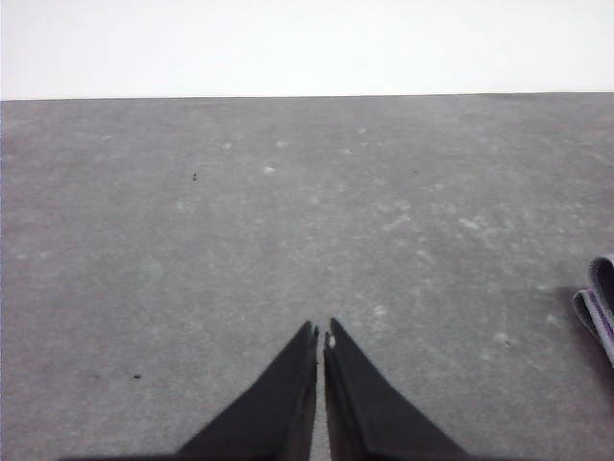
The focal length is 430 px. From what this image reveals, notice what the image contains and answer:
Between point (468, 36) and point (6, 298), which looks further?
point (468, 36)

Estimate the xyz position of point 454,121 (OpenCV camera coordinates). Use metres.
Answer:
(0.191, -0.153, 0.618)

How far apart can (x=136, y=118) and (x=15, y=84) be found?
8.07 inches

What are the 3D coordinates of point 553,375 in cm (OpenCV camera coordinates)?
(13.5, 8.4, 25.3)

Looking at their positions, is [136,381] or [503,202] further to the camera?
[503,202]

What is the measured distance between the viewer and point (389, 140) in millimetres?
556

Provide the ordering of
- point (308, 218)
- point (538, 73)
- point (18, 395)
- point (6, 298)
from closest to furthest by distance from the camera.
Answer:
point (18, 395), point (6, 298), point (308, 218), point (538, 73)

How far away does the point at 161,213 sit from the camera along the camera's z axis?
0.395 meters

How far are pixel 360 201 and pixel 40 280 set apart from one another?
0.888 ft

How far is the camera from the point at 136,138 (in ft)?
1.775

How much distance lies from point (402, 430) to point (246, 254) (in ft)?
0.924

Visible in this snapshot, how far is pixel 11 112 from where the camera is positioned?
615mm

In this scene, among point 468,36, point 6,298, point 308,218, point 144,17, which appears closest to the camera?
point 6,298

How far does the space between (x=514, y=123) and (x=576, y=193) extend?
209mm

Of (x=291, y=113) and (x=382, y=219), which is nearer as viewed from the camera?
(x=382, y=219)

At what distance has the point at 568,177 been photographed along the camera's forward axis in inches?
18.64

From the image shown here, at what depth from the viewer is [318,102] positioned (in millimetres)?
687

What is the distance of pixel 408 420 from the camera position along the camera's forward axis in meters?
0.078

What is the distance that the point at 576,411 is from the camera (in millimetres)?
233

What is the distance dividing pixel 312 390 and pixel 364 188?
1.174 ft

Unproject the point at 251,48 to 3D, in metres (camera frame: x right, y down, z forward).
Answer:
(-0.100, -0.270, 0.652)

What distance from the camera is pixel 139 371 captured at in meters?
0.250

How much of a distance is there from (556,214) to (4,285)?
0.457 m
